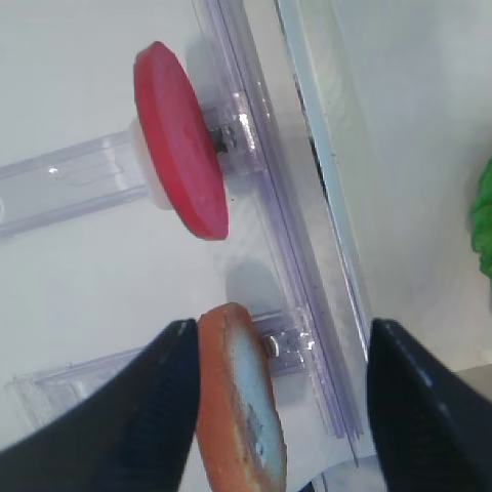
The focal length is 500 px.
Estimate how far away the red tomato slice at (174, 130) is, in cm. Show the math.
Actual size: about 7.2 cm
Edge pixels: (145, 49), (213, 239)
Apparent size = sqrt((213 - 145)^2 + (239 - 49)^2) = 202 px
Distance from the camera = focal length * actual size / apparent size = 500 * 7.2 / 202 = 17.8 cm
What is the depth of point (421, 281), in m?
0.269
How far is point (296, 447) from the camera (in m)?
0.301
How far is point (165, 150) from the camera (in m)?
0.162
